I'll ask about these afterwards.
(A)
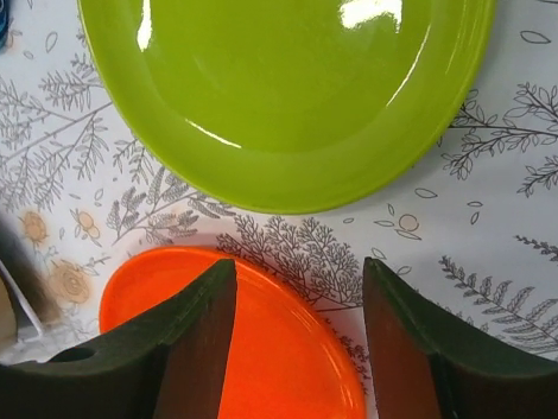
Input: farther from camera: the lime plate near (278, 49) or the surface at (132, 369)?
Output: The lime plate near (278, 49)
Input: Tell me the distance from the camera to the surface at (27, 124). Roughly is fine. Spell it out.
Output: Ten inches
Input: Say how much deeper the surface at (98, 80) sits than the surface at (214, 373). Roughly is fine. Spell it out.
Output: Four inches
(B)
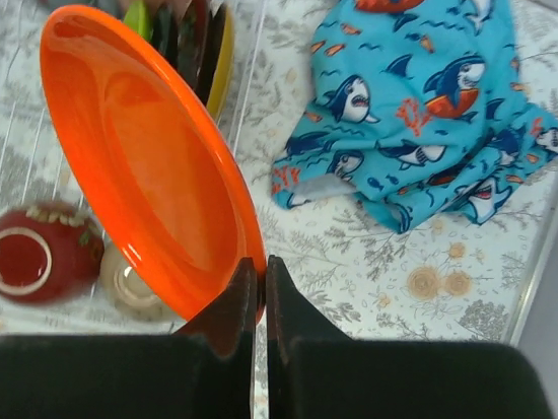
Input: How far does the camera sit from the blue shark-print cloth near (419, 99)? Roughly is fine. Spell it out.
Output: Seventeen inches
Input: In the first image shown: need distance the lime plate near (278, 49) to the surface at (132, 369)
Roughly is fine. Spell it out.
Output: Five inches
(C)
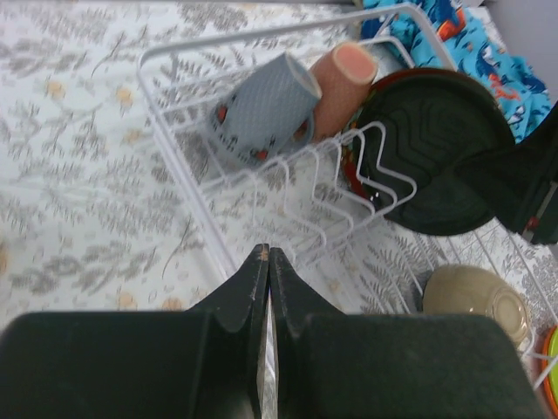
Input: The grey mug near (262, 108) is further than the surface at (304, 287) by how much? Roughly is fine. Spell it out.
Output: Seven inches
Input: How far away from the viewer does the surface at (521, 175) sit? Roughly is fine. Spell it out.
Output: Nine inches
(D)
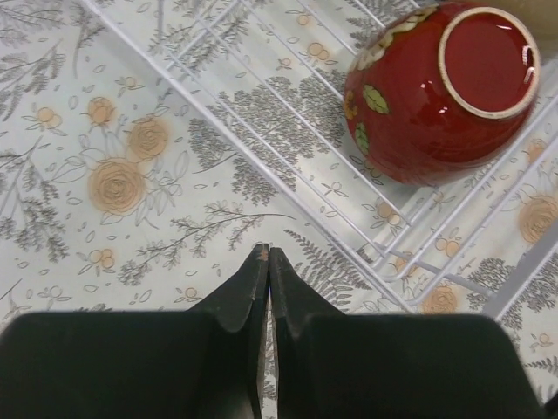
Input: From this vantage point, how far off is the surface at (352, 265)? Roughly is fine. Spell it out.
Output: Ten inches
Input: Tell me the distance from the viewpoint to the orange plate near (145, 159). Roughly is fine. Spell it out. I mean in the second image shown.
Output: Seven inches
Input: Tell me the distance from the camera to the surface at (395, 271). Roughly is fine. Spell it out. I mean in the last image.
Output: Ten inches
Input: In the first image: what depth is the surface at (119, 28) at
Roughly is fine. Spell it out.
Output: Seven inches
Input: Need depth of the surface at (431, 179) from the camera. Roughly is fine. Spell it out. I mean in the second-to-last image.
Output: Thirteen inches
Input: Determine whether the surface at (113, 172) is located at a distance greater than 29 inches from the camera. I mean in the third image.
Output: No
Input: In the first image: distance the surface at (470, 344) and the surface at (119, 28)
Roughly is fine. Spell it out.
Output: Seven inches
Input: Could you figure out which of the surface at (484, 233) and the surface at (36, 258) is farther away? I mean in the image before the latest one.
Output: The surface at (484, 233)
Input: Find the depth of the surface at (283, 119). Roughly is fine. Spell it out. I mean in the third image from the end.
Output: Eighteen inches
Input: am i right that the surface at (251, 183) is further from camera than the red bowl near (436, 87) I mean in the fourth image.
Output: Yes
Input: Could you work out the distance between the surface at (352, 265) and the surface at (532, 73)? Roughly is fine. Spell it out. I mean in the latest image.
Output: Six inches
